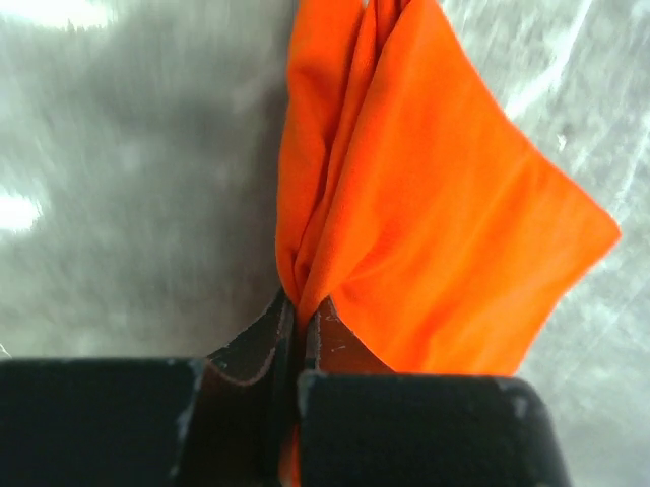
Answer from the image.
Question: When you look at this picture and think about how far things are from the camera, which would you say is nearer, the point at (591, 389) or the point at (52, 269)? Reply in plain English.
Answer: Between the point at (591, 389) and the point at (52, 269), the one that comes first in depth is the point at (52, 269).

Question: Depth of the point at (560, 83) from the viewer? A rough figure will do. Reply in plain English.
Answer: The point at (560, 83) has a depth from the camera of 216 millimeters.

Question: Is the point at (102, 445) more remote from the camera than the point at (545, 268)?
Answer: Nope

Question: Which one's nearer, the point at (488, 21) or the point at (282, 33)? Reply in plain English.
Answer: The point at (488, 21) and the point at (282, 33) differ in depth, and the closer of them is the point at (282, 33).

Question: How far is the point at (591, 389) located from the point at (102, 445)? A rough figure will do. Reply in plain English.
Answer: In the real scene, the point at (591, 389) and the point at (102, 445) are separated by 487 millimeters, point to point.

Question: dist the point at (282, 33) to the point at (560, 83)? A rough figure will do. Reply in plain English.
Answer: From the point at (282, 33) to the point at (560, 83) it is 163 millimeters.

